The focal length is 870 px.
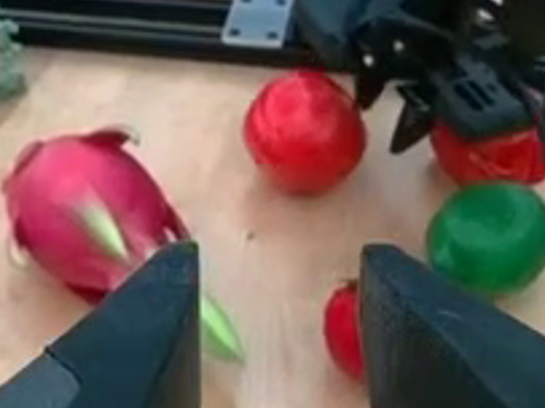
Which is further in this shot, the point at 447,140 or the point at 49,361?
the point at 447,140

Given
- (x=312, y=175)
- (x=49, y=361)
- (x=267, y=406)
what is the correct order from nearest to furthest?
(x=49, y=361) → (x=267, y=406) → (x=312, y=175)

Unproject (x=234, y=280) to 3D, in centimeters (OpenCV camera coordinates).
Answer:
(-2.5, 4.7, 54.8)

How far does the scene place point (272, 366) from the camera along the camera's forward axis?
1.646 feet

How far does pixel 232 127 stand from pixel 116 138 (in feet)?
0.531

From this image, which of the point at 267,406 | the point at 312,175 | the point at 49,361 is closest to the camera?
the point at 49,361

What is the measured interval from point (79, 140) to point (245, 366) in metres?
0.162

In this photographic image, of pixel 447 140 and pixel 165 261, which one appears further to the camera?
pixel 447 140

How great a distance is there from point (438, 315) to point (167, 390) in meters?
0.027

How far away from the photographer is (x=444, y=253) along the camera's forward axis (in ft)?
1.683

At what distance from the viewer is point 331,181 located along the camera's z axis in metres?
0.588

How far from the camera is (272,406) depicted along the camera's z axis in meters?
0.483

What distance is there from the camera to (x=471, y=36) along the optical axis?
19.82 inches

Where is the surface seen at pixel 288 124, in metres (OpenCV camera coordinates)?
(0.009, -0.052, 0.563)

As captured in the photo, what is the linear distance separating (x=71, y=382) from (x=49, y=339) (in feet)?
1.510

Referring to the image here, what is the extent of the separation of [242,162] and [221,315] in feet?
0.607

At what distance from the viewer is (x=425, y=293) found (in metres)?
0.091

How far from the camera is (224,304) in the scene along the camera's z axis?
53.4 centimetres

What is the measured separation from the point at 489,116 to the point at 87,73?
1.160ft

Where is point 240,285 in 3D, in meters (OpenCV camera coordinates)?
(-0.022, 0.050, 0.545)

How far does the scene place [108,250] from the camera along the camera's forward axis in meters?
0.467

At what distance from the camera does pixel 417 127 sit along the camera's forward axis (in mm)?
540
